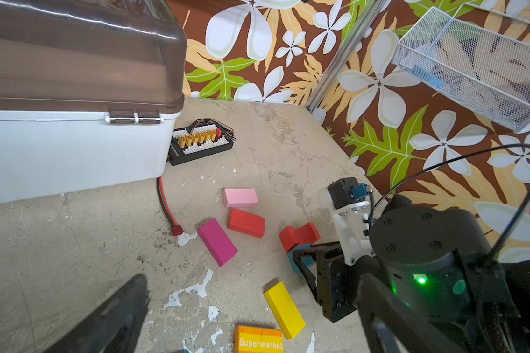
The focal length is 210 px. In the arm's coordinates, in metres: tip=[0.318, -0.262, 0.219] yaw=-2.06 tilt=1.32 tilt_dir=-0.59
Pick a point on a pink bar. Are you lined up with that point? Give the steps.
Pink bar: pixel (213, 235)
Spot straight below the gripper: below the picture
Offset right in the picture ≈ 0.018 m
Offset up in the picture ≈ 0.132 m
Picture right, in the arm's axes = (cos(yaw), sin(yaw)) = (cos(-2.06), sin(-2.06)) = (-0.470, -0.883)
Picture up, in the arm's axes = (-sin(yaw), cos(yaw)) = (0.883, -0.470)
Move = offset right × picture right + offset up × picture up = 0.018 × (-0.470, -0.883) + 0.132 × (0.883, -0.470) = (0.108, -0.078) m
New position = tip + move = (0.318, -0.262) + (0.108, -0.078) = (0.426, -0.340) m
Distance to move = √(0.108² + (-0.078)²) = 0.133 m
Lined up (within 0.02 m)? 0.133 ≥ 0.02, so no
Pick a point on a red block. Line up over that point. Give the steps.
Red block: pixel (245, 222)
Spot straight below the gripper: below the picture
Offset right in the picture ≈ 0.066 m
Offset up in the picture ≈ 0.165 m
Picture right, in the arm's axes = (cos(yaw), sin(yaw)) = (cos(-2.06), sin(-2.06)) = (-0.470, -0.883)
Picture up, in the arm's axes = (-sin(yaw), cos(yaw)) = (0.883, -0.470)
Move = offset right × picture right + offset up × picture up = 0.066 × (-0.470, -0.883) + 0.165 × (0.883, -0.470) = (0.115, -0.136) m
New position = tip + move = (0.318, -0.262) + (0.115, -0.136) = (0.433, -0.398) m
Distance to move = √(0.115² + (-0.136)²) = 0.178 m
Already lined up (within 0.02 m)? 0.178 ≥ 0.02, so no
